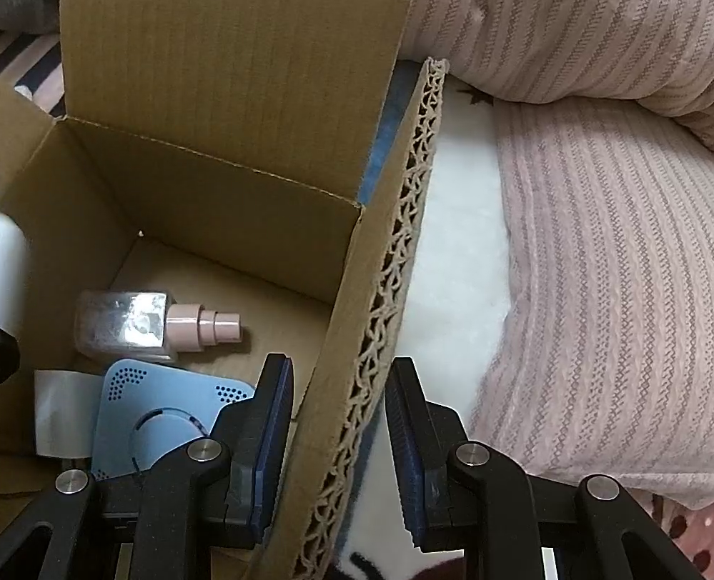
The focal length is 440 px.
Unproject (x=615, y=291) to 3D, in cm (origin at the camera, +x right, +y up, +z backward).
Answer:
(12.5, -0.3, -18.7)

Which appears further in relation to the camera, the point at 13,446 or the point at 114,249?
the point at 114,249

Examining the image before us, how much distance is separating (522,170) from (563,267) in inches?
3.61

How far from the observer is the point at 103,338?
19.3 centimetres

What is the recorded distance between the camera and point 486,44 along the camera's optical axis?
236 mm

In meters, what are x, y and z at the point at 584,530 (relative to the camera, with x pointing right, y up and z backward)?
(0.040, -0.043, -0.061)

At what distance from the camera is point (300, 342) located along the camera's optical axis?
0.23m

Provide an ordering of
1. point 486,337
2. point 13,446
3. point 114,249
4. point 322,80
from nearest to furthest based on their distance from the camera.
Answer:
point 322,80, point 13,446, point 114,249, point 486,337

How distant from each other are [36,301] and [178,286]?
0.08m

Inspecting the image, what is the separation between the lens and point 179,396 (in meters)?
0.19

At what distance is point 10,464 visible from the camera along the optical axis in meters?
0.15

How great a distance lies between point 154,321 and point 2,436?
0.10 m

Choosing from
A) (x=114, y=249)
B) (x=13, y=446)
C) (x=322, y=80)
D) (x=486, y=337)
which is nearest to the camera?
(x=322, y=80)

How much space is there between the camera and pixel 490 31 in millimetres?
225

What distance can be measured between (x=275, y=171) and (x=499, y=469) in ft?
0.38

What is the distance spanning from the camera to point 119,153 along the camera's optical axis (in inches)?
6.32

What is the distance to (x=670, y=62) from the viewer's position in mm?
187

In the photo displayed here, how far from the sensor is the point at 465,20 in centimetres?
22.0

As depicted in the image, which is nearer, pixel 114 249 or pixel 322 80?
pixel 322 80

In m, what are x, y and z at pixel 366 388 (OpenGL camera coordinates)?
(0.002, -0.021, -0.091)

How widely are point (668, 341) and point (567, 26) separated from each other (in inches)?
7.09

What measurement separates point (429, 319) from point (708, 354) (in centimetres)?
15.7

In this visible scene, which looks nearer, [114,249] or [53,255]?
[53,255]
